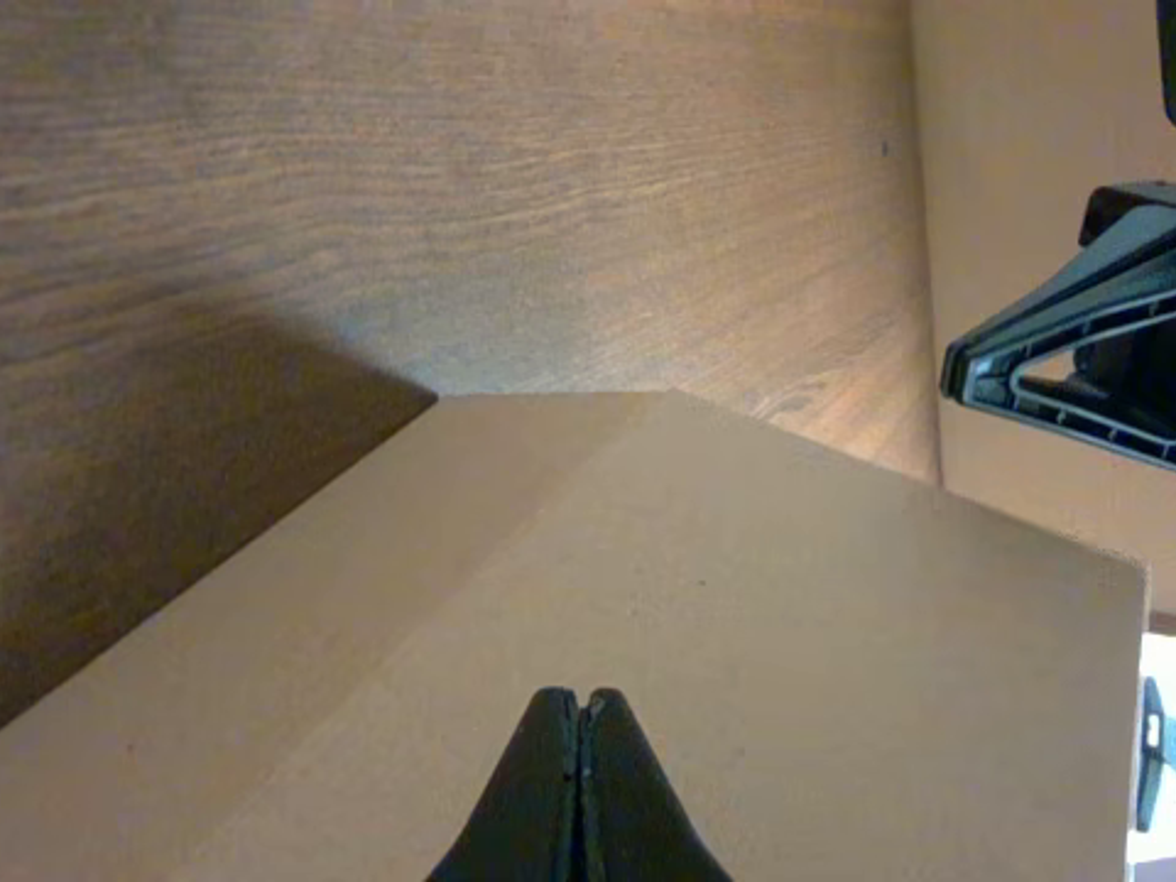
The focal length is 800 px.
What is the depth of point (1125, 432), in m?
0.21
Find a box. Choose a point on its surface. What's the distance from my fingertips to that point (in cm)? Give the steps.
Where the fingertips would meet: at (582, 725), depth: about 9.5 cm
Box: at (863, 645), depth: about 16.9 cm
Forward = object depth - fingertip depth = 16.9 - 9.5 = 7.4 cm
Right of the fingertips: about 5.9 cm
Down from the fingertips: about 0.9 cm
Straight-line distance = sqrt(forward^2 + right^2 + down^2) = sqrt(7.4^2 + 5.9^2 + 0.9^2) = 9.5 cm
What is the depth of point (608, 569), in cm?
19.3
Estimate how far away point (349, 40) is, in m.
0.27
